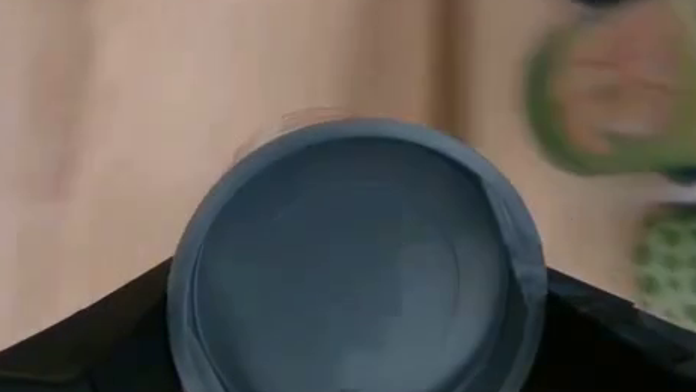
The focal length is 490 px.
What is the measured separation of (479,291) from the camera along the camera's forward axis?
92mm

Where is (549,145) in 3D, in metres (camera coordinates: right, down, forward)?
(0.087, -0.022, 0.221)

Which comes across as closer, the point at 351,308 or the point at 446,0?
the point at 351,308

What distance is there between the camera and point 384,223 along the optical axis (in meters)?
0.087

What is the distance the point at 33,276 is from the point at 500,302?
0.566 feet

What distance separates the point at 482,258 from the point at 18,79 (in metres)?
0.185

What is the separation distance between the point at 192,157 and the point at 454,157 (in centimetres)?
15.0

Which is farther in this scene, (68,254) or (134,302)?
(68,254)

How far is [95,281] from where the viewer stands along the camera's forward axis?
189 mm

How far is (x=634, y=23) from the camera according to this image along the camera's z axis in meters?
0.177

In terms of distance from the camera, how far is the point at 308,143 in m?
0.078

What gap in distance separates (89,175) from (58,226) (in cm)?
2.3

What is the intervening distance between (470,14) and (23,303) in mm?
219

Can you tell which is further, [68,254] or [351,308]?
[68,254]

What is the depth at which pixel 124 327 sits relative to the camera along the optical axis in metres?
0.066

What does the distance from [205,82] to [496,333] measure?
16.2 cm

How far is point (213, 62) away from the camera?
0.208 meters

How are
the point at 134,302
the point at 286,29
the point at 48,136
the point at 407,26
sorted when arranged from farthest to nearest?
the point at 407,26 → the point at 286,29 → the point at 48,136 → the point at 134,302

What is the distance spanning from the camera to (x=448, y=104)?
25.4cm

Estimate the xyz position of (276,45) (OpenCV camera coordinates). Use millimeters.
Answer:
(-33, -69, 219)

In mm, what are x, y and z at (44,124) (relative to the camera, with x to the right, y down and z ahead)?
(-120, -28, 182)

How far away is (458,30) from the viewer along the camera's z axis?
0.257m

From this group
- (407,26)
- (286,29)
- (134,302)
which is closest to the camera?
(134,302)
